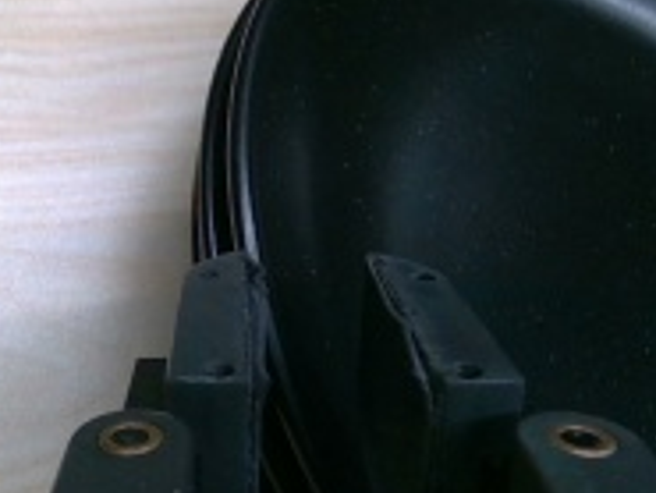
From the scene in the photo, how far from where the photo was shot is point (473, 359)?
3.14 inches

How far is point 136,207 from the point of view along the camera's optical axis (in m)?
0.167

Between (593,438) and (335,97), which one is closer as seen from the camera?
(593,438)

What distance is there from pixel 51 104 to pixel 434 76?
9.1 centimetres

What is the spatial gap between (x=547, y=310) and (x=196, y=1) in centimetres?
11.9

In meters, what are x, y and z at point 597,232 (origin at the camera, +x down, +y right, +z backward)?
(-0.003, 0.067, -0.203)

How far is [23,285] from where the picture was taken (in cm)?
14.6

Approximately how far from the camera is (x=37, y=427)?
0.444 feet

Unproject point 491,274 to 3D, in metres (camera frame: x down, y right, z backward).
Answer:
(0.007, 0.037, -0.181)

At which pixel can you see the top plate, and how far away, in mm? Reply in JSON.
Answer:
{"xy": [632, 214], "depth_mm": 210}

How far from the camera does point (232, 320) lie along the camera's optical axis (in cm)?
8.6

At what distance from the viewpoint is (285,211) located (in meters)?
0.135

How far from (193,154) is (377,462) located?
0.358 ft

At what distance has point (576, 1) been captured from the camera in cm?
21.7

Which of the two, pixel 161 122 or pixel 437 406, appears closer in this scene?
pixel 437 406

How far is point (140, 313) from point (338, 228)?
0.044 metres

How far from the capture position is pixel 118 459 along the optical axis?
0.066m

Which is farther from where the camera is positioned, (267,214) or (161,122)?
(161,122)
